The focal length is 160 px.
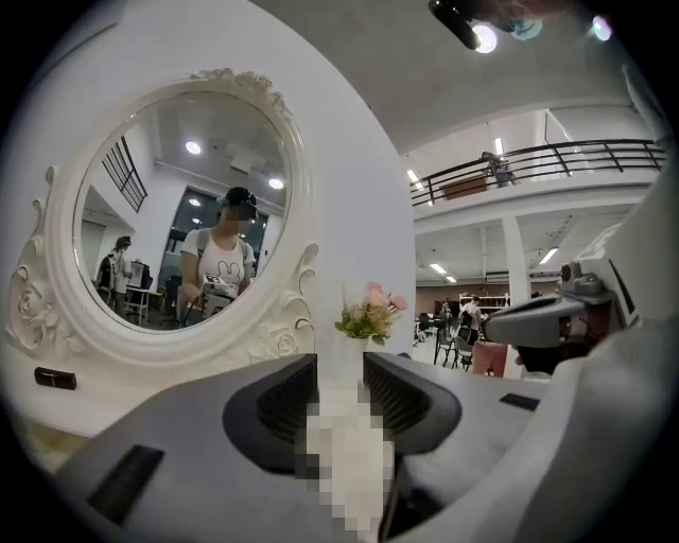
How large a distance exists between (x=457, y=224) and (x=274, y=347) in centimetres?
308.4

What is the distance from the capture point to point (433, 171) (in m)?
3.752

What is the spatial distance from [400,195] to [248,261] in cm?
93.5

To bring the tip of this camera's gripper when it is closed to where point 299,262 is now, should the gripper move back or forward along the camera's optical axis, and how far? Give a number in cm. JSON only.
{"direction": "forward", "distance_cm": 23.2}

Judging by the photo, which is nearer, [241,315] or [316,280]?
[241,315]

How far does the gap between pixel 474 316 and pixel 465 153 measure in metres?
4.144

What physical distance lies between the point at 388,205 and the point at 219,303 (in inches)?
31.00

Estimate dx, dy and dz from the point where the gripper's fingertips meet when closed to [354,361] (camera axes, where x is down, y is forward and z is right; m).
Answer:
(0.162, 0.246, 0.030)

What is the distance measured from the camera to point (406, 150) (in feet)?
11.621

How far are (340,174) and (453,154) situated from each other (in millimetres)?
4960

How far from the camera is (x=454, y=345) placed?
2.687m

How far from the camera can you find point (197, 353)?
19.0 centimetres

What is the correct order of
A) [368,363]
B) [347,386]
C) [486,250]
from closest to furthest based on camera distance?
[368,363]
[347,386]
[486,250]

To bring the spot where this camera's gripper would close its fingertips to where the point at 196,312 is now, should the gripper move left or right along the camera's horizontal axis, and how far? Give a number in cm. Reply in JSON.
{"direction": "left", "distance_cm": 24.8}

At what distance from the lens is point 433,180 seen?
9.570ft

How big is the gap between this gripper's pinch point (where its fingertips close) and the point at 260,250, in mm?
274

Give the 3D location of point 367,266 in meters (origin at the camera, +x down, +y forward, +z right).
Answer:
(-0.018, 0.561, 0.101)

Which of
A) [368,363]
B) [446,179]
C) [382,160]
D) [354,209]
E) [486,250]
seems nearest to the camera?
[368,363]

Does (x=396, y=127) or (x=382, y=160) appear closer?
(x=382, y=160)

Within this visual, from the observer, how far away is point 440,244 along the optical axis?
132.84 inches

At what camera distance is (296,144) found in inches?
13.65

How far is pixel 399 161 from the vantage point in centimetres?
100.2

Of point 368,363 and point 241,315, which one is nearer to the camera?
point 368,363

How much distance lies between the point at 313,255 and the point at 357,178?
0.391 meters

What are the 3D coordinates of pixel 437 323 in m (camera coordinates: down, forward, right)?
(1.049, 2.845, 1.981)

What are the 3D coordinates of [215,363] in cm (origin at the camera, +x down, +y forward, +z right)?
(15.9, 21.6, -21.4)

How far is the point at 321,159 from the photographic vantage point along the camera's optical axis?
0.441 metres
